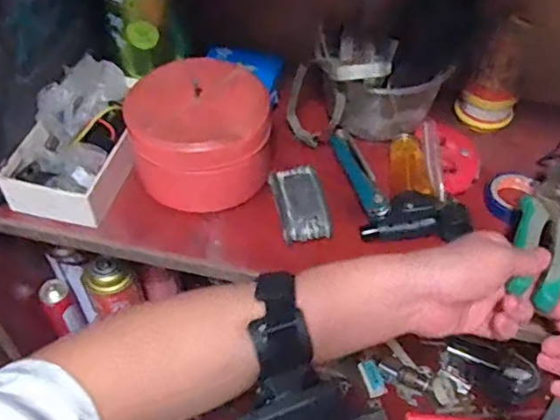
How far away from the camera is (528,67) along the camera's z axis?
25.28 inches

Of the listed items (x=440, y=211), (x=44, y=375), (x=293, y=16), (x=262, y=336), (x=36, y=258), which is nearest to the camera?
(x=44, y=375)

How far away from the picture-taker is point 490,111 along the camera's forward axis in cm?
61.9

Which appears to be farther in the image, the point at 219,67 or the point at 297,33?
the point at 297,33

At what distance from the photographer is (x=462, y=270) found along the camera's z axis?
377 mm

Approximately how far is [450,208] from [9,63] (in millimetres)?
391

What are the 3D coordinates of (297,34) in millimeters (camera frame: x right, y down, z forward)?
(19, -185, 650)

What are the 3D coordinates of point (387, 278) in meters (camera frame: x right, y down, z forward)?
(0.068, 0.044, 0.376)

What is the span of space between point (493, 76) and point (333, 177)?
187mm

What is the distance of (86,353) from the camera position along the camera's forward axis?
0.343 meters

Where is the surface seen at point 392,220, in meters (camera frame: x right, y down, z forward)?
(0.099, 0.009, 0.525)

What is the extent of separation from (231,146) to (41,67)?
0.194m

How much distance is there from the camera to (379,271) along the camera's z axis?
37.9cm

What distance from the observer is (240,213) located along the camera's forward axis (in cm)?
55.6

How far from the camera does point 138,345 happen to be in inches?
13.69

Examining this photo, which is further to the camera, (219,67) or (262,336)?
(219,67)

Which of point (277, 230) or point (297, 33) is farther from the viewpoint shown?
point (297, 33)

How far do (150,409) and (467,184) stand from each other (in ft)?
1.189

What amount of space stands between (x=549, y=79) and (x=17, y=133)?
1.754 feet

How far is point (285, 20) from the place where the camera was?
643 millimetres

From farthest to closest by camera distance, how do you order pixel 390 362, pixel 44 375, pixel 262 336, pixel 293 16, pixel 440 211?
pixel 390 362 > pixel 293 16 > pixel 440 211 > pixel 262 336 > pixel 44 375

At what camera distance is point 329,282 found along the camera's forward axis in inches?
14.84

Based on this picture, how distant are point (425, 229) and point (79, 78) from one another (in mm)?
326
